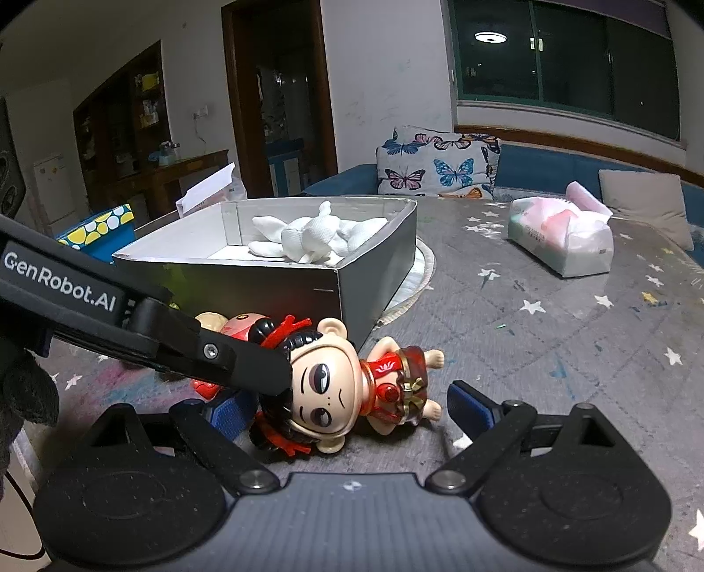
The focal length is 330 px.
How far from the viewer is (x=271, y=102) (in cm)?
318.2

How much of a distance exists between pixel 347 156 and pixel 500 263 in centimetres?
197.3

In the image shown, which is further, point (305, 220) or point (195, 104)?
point (195, 104)

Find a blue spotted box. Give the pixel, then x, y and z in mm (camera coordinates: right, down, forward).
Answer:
(101, 233), at (-426, -121, 428)

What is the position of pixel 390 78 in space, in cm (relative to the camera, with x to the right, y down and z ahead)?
(23.9, -140.1, 167.0)

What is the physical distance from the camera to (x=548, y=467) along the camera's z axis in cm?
5.2

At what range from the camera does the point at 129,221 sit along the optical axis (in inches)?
19.02

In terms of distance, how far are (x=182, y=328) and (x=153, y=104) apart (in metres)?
3.641

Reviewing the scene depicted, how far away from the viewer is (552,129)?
5.761 ft

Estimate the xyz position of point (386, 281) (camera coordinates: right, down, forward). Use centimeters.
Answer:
(2.7, -1.8, 25.4)

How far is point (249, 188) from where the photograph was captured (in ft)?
8.148

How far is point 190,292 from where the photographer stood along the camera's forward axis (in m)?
0.240

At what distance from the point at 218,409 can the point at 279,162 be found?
3434 millimetres

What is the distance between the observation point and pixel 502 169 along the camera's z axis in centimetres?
156.9

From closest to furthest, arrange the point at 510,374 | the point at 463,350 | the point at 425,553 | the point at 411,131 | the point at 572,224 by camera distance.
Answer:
the point at 425,553 → the point at 510,374 → the point at 463,350 → the point at 572,224 → the point at 411,131

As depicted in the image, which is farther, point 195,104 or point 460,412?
point 195,104

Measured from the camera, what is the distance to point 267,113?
3.177 metres

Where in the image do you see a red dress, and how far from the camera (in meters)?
[388,370], 0.151 meters

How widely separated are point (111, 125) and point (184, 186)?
1872 mm
